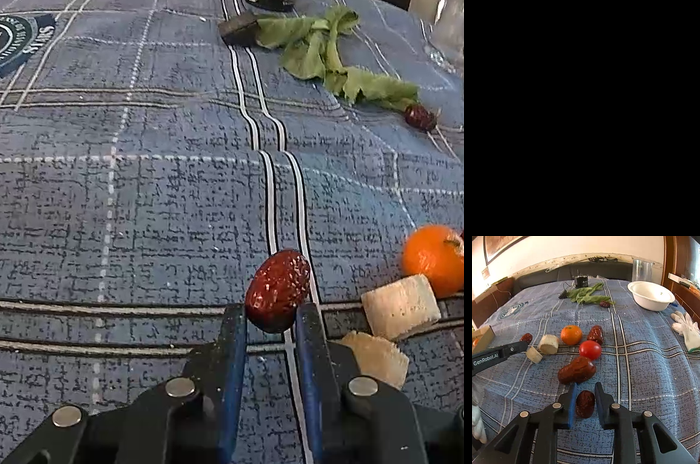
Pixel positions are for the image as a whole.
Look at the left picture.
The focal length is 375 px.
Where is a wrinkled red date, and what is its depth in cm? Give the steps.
Location: (277, 281)
Edge pixels: (257, 328), (299, 252)
Size in pixels = √((299 − 257)² + (328 − 252)²) = 87 px
Real size ≈ 3.1 cm
Depth = focal length × real size / size in pixels = 375 × 3.1 / 87 = 13.4 cm
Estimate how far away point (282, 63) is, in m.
0.281
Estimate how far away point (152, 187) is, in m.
0.156
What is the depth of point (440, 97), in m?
0.331
